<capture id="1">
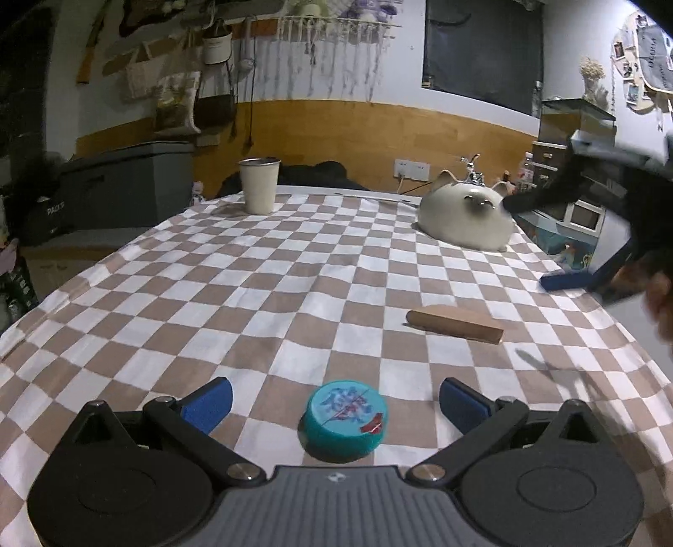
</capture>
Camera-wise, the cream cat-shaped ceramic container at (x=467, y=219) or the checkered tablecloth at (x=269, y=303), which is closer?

the checkered tablecloth

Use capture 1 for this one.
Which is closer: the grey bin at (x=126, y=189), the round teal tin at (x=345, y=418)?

the round teal tin

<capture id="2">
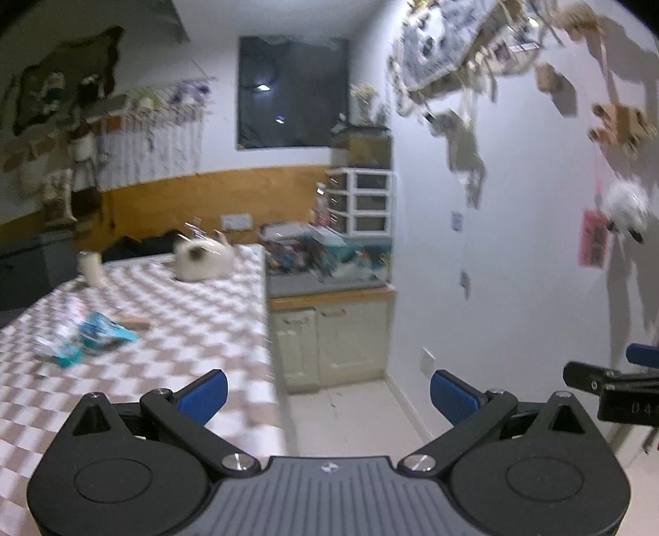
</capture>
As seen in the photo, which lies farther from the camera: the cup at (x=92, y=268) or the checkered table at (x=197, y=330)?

the cup

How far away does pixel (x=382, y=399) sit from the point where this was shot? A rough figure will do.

about 143 cm

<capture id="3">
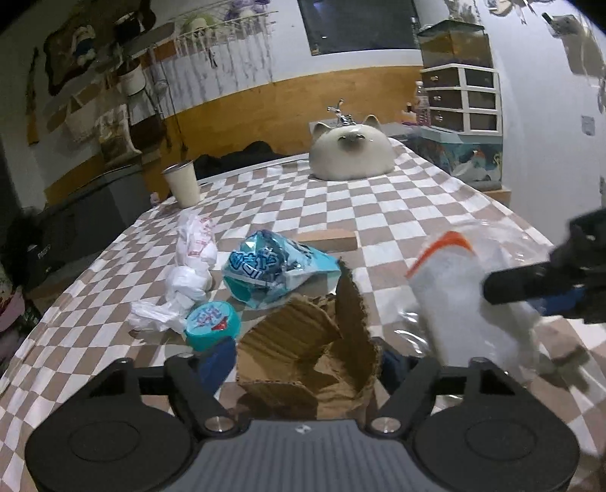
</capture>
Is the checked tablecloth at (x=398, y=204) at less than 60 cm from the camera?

yep

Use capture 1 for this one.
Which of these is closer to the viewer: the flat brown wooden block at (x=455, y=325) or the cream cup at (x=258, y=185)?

the flat brown wooden block

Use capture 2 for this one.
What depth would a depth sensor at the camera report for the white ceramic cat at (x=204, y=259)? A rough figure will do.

about 73 cm

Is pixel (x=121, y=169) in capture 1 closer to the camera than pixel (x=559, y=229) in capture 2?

nope

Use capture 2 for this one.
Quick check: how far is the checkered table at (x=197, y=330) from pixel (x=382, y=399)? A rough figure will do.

about 114 cm

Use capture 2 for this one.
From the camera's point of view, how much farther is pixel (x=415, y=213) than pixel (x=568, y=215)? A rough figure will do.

about 66 cm

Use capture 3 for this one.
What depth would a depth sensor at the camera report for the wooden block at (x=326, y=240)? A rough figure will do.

about 31 cm

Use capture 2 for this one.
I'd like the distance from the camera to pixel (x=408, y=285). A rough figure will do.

about 124 cm

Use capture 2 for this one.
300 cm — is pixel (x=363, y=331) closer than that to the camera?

yep

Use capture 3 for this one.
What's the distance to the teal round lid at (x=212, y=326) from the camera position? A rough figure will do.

about 22 cm

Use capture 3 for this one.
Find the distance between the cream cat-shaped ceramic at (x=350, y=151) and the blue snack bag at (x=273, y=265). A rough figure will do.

about 36 cm

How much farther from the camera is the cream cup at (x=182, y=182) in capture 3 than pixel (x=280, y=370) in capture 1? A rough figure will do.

37 cm

